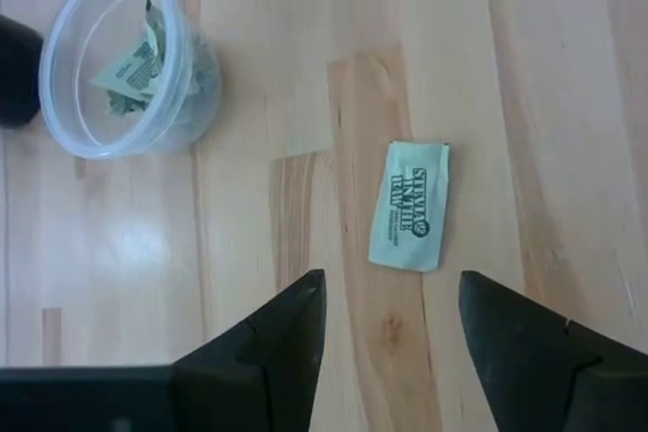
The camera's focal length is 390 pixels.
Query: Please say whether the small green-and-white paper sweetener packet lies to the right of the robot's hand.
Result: yes
